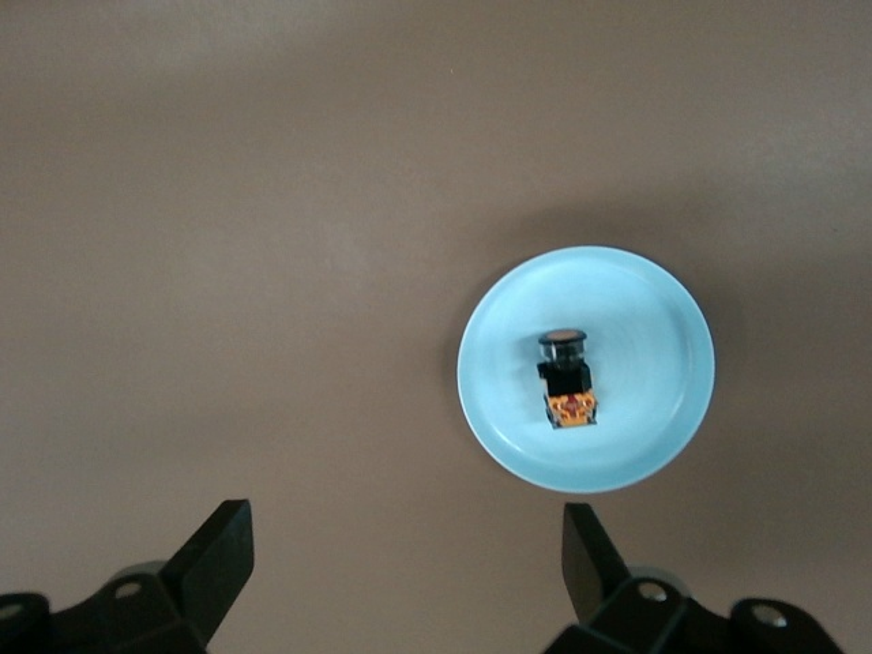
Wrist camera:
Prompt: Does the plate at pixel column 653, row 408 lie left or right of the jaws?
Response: Right

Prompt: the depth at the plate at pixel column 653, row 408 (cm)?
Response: 39.9 cm

